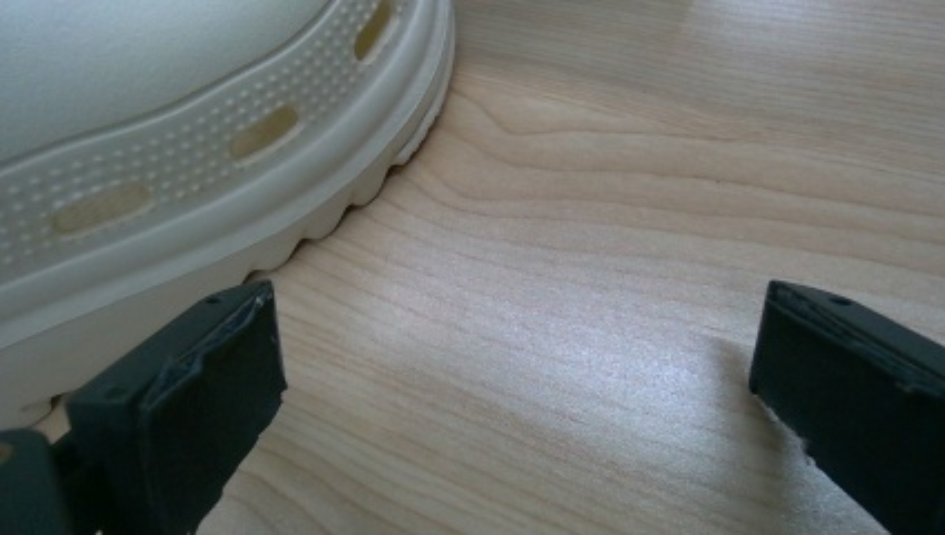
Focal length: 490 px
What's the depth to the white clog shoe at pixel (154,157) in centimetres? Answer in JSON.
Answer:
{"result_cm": 9.8}
